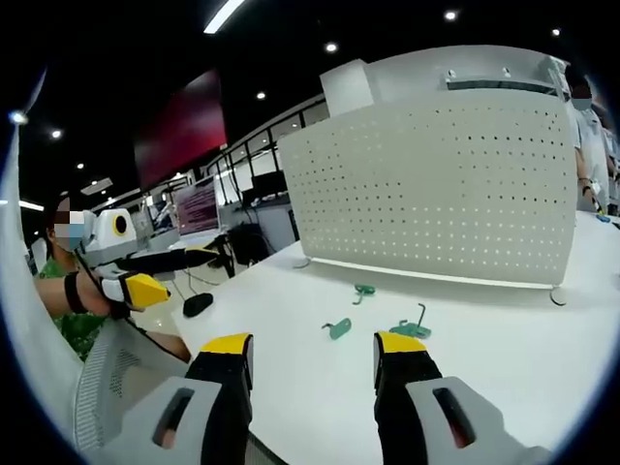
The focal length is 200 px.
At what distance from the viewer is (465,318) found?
0.252 m

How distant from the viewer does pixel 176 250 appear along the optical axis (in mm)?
233

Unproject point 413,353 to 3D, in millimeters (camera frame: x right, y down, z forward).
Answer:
(44, 50, 73)

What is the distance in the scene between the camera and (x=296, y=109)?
3.537 m

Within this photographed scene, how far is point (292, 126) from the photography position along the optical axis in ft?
12.495

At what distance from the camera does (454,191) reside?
0.298 metres

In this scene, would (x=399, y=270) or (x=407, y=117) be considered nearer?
(x=407, y=117)

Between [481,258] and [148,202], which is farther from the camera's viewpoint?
[148,202]

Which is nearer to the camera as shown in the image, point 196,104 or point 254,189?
point 196,104

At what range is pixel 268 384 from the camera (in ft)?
0.776

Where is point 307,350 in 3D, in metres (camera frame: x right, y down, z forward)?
(-0.009, 0.176, 0.293)

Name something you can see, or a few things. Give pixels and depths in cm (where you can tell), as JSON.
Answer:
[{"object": "white perforated mounting plate", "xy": [436, 184], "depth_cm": 31.8}, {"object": "white table", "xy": [504, 349]}, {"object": "black mouse", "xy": [199, 303], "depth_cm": 46.0}]

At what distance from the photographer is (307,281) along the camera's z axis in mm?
511

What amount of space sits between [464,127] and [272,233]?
2505 millimetres

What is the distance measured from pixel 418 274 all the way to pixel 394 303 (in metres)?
0.113

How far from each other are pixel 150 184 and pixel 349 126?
0.895 m

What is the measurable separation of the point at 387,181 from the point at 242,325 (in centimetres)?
41.8

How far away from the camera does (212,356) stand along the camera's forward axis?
73 mm
